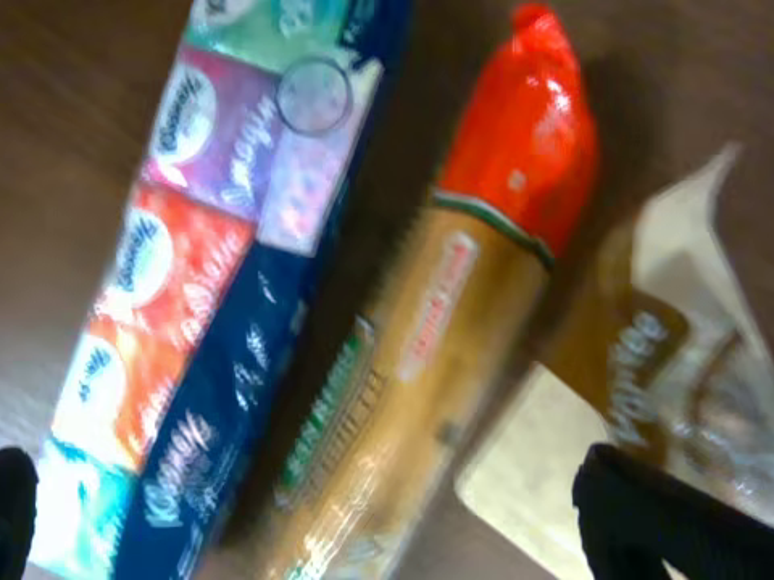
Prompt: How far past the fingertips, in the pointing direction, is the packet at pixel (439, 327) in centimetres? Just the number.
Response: 7.7

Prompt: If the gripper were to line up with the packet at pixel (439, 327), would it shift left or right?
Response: right

